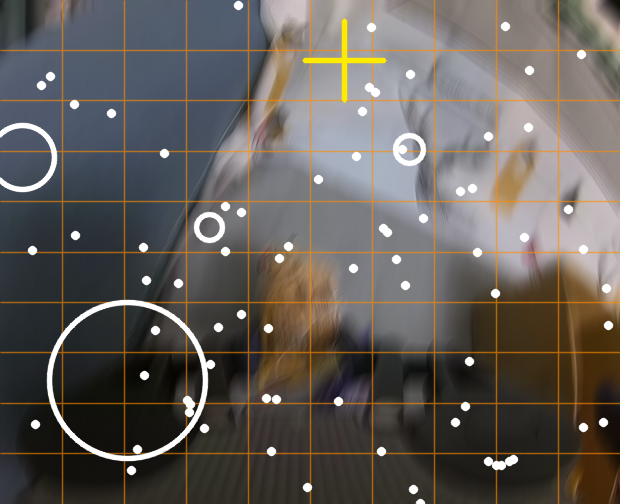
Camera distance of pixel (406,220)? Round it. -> Depth: 33 centimeters.
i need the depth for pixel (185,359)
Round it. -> That's 9 centimeters.
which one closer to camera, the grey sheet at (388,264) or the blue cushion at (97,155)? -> The blue cushion is nearer.
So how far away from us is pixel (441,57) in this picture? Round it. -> Roughly 29 centimeters from the viewpoint.
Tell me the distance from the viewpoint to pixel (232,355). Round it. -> Its depth is about 10 centimeters.
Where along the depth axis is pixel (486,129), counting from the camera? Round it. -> Somewhere near 34 centimeters.
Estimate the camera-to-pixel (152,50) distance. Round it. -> Maybe 12 centimeters.
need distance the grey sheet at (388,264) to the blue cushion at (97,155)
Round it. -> It comes to 27 centimeters.
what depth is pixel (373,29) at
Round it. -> Pixel (373,29) sits about 28 centimeters away.
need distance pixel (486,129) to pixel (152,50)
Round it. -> My estimate is 44 centimeters.
